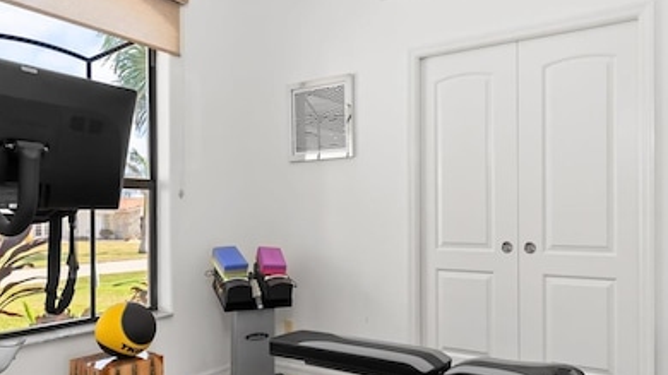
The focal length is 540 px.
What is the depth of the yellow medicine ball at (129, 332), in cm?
269.3
